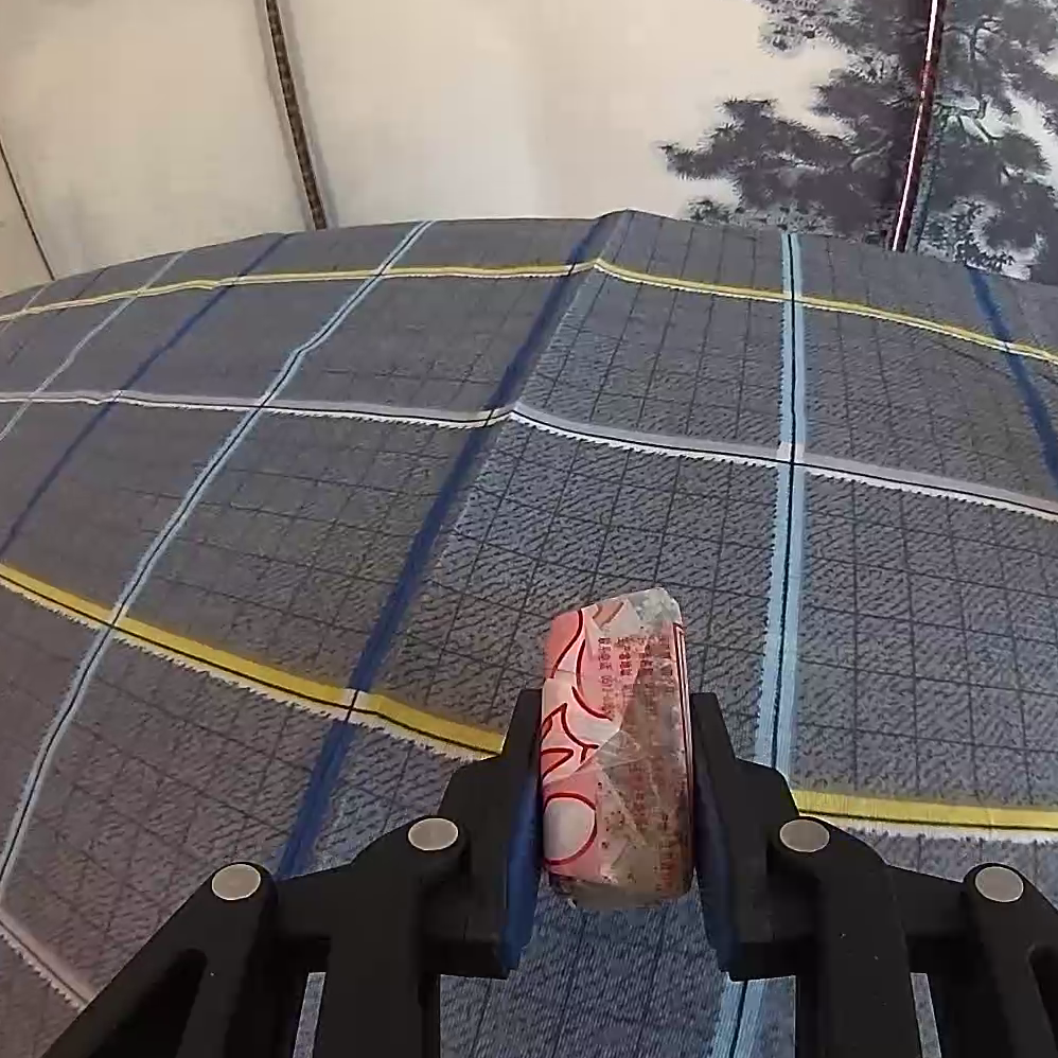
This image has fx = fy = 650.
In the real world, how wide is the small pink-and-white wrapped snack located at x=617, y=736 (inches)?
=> About 1.0 inches, judging by the image.
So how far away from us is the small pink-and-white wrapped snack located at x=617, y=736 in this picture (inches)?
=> 4.1 inches, roughly.
